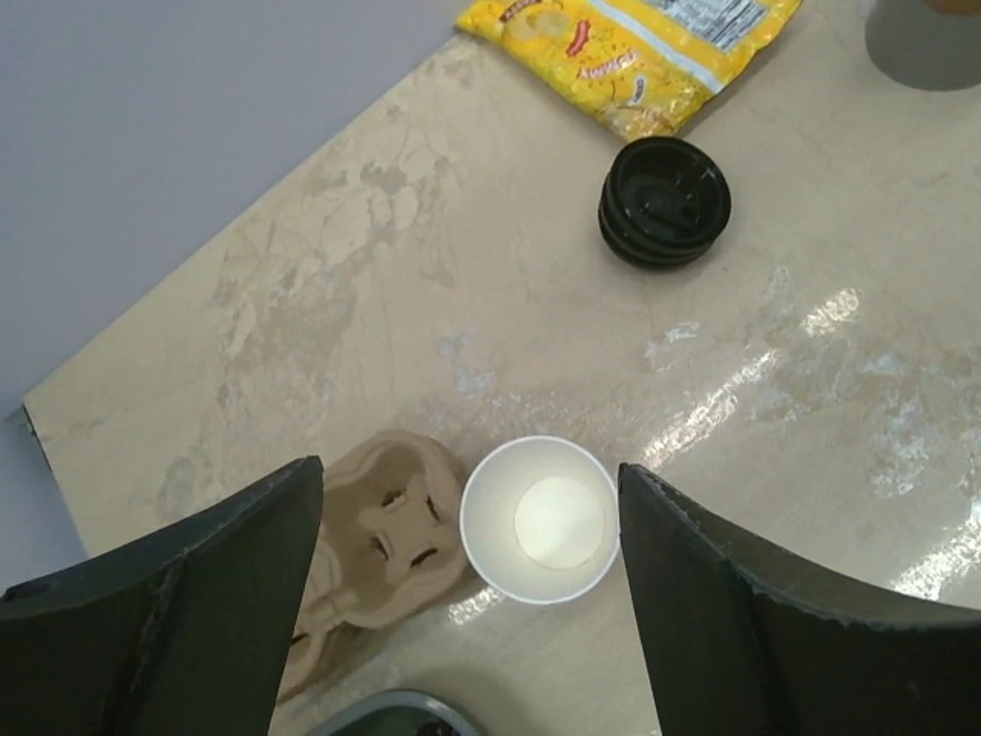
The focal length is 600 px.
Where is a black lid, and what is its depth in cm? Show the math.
Location: (666, 203)
Endpoints: (601, 202), (730, 202)
Span in the image = 730 − 601 = 129 px
Physical span ≈ 9.1 cm
Depth = focal length × physical span ÷ span in the image = 600 × 9.1 ÷ 129 = 42.3 cm
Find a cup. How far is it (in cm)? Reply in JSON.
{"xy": [540, 522], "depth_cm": 40.0}
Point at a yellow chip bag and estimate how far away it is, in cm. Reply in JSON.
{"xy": [635, 62], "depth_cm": 47.5}
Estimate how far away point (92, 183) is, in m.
0.459
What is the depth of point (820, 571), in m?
0.084
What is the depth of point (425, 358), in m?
0.477
